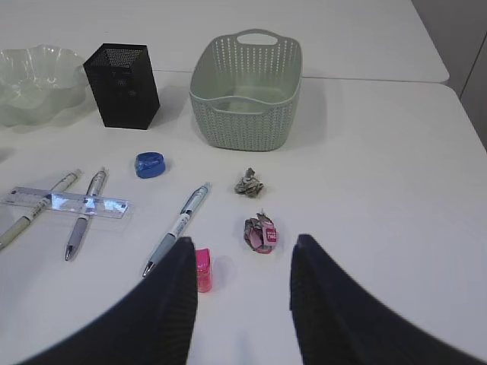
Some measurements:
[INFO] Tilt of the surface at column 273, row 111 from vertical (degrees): 12 degrees
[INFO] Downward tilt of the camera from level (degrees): 45 degrees
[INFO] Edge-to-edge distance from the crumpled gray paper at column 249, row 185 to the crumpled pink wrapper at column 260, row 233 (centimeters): 5.1cm
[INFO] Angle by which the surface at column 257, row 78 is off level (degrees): 81 degrees
